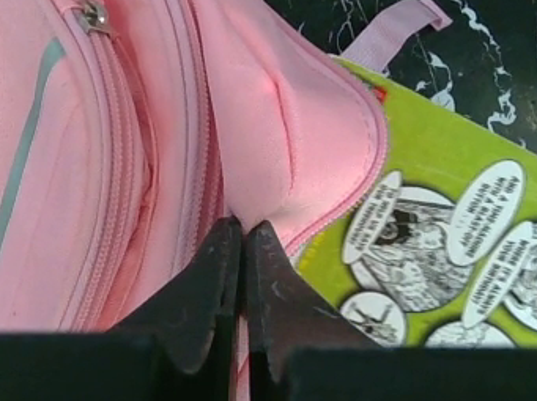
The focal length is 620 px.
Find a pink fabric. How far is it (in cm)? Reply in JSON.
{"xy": [380, 41], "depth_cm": 42.2}
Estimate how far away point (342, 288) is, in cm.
24.9
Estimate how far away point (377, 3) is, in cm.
42.7
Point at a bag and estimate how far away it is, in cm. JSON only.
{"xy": [22, 73], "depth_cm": 17.9}
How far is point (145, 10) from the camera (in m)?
0.172
